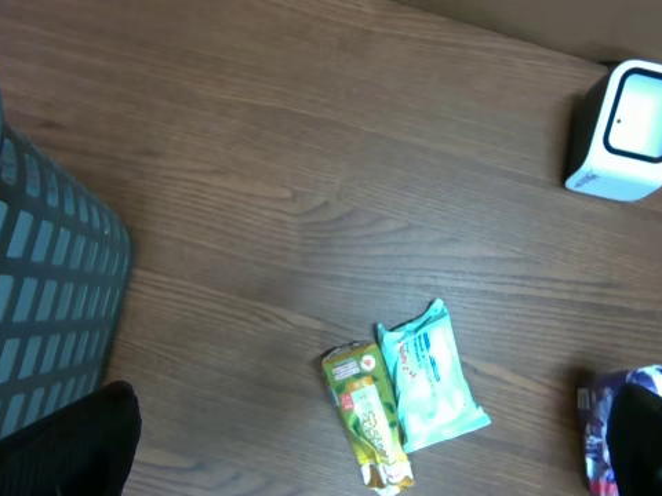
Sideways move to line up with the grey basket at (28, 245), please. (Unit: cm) 19.2 cm to the left.
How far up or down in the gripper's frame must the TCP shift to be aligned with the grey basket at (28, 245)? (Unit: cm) The up/down move of the end effector in its own frame that lines it up with the grey basket at (28, 245) is 3.7 cm down.
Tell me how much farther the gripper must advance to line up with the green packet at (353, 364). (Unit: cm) Still 25.6 cm.
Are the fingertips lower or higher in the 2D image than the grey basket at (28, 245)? In the 2D image, the fingertips appear lower than the grey basket at (28, 245).
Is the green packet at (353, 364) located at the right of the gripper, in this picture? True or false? false
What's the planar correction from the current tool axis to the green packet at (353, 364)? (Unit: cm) Move the gripper 1.2 cm to the left and 20.6 cm down.
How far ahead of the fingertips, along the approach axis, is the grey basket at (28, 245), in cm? It's 15.6 cm.
